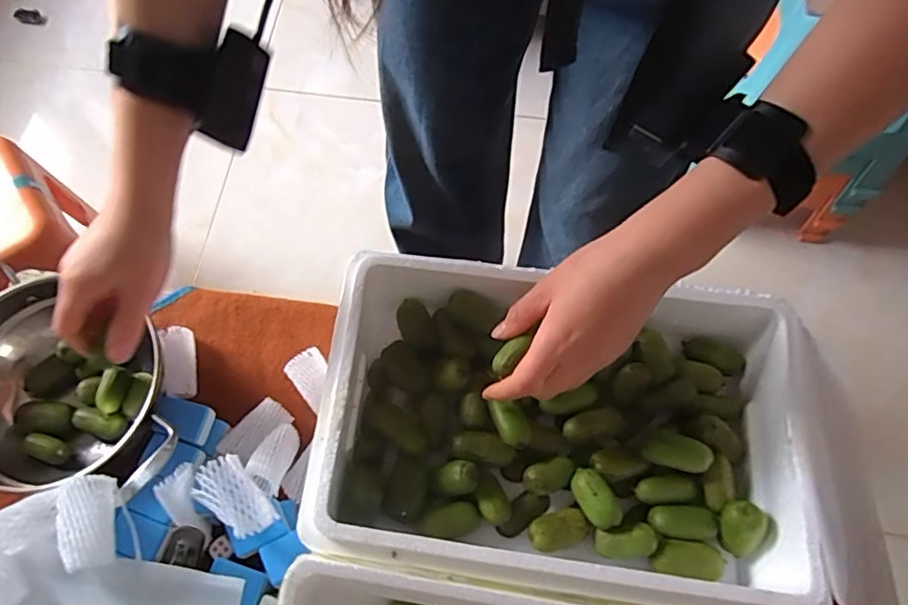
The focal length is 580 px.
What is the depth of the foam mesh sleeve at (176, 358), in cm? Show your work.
Opposite edges: (177, 326), (181, 398)
Physical size: about 6.7 cm
Size in pixels = sqrt((181 - 177)^2 + (398 - 326)^2) = 72 px
Distance = focal length * physical size / size in pixels = 580 * 6.7 / 72 = 54.0 cm
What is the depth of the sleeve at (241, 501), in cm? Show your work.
Opposite edges: (205, 464), (261, 532)
Physical size: about 6.6 cm
Size in pixels = sqrt((261 - 205)^2 + (532 - 464)^2) = 88 px
Distance = focal length * physical size / size in pixels = 580 * 6.6 / 88 = 43.5 cm
